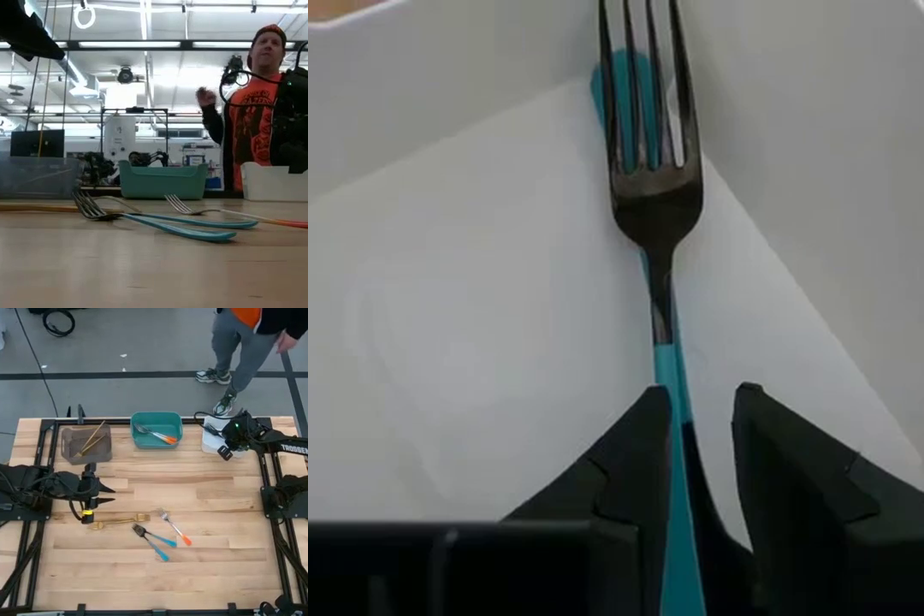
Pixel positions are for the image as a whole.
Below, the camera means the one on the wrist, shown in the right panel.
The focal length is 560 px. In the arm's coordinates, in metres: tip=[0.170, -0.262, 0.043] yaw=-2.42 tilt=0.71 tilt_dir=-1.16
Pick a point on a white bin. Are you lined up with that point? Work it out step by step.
White bin: at (419, 325)
Spot straight below the gripper: (653, 428)
Gap right in the image ≈ -0.062 m
Gap up in the image ≈ 0.024 m
Image right, in the arm's axes = (cos(yaw), sin(yaw)) = (cos(-2.42), sin(-2.42)) = (-0.751, -0.661)
Image up, in the arm's axes = (-sin(yaw), cos(yaw)) = (0.661, -0.751)
Move = gap right × image right + gap up × image up = -0.062 × (-0.751, -0.661) + 0.024 × (0.661, -0.751) = (0.062, 0.023) m
Target = tip + move = (0.170, -0.262) + (0.062, 0.023) = (0.232, -0.239) m
Distance to move = √(0.062² + 0.023²) = 0.066 m
Lined up (within 0.02 m)? 0.066 ≥ 0.02, so no
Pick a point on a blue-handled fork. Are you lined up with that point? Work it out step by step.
Blue-handled fork: at (657, 189)
Spot straight below the gripper: (653, 428)
Gap right in the image ≈ -0.005 m
Gap up in the image ≈ 0.058 m
Image right, in the arm's axes = (cos(yaw), sin(yaw)) = (cos(-2.42), sin(-2.42)) = (-0.751, -0.661)
Image up, in the arm's axes = (-sin(yaw), cos(yaw)) = (0.661, -0.751)
Move = gap right × image right + gap up × image up = -0.005 × (-0.751, -0.661) + 0.058 × (0.661, -0.751) = (0.042, -0.040) m
Target = tip + move = (0.170, -0.262) + (0.042, -0.040) = (0.212, -0.302) m
Distance to move = √(0.042² + (-0.040)²) = 0.058 m
Lined up (within 0.02 m)? 0.058 ≥ 0.02, so no
